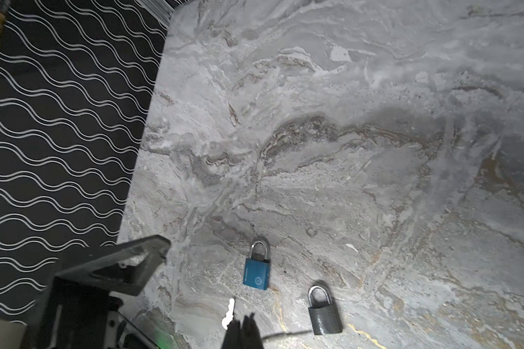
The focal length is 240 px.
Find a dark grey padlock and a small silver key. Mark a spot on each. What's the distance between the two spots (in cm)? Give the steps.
Dark grey padlock: pixel (323, 317), depth ≈ 26.9 cm
Small silver key: pixel (228, 314), depth ≈ 35.4 cm
Difference in the image plane ≈ 11.9 cm
Depth difference = 35.4 - 26.9 = 8.5 cm
Distance = √(difference in the image plane² + depth difference²) = √(11.9² + 8.5²) = 14.6 cm
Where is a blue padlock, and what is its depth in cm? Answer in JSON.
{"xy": [256, 272], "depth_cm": 32.8}
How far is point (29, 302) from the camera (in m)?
0.507
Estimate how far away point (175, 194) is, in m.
0.479
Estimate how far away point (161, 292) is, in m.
0.450
